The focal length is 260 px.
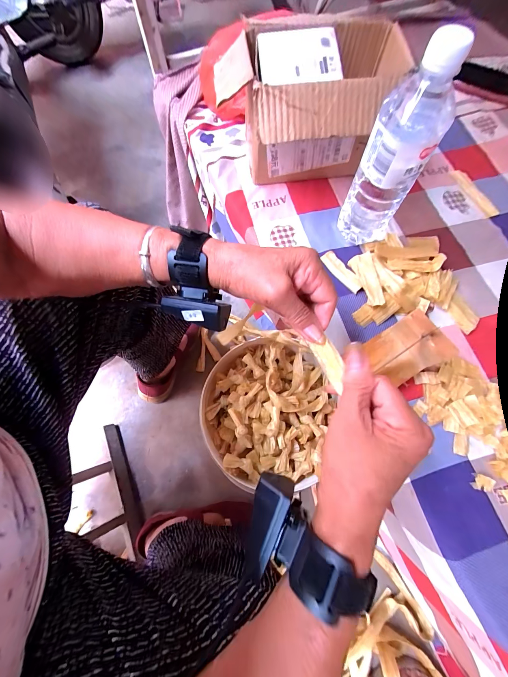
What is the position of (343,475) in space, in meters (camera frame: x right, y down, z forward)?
(0.060, 0.093, 0.174)

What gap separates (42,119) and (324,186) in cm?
124.2

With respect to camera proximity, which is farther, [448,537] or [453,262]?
[453,262]

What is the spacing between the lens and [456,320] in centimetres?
34.7

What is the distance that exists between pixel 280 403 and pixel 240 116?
20.43 inches

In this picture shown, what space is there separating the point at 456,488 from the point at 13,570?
399 mm

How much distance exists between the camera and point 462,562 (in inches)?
10.14

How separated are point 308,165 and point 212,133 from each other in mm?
201

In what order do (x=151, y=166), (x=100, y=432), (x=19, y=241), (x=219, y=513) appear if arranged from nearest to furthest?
(x=19, y=241)
(x=219, y=513)
(x=100, y=432)
(x=151, y=166)

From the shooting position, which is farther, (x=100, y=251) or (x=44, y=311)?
(x=44, y=311)

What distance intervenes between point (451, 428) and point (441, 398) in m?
0.04

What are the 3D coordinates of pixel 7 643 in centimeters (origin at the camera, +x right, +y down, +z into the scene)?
(-15.5, 19.3, 16.3)

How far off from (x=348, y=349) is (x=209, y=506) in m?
0.53

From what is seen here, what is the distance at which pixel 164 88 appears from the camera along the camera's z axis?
0.52m

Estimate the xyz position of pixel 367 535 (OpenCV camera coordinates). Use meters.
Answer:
(0.073, 0.127, 0.165)

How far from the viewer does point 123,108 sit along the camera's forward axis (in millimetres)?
1009

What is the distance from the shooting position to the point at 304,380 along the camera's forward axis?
478mm

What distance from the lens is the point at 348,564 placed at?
159 millimetres

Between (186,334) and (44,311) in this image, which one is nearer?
(44,311)

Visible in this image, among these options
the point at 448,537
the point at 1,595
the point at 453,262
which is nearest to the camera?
the point at 1,595

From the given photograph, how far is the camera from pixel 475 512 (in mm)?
273

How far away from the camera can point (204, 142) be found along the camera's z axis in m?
0.47

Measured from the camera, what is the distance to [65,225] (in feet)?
0.72
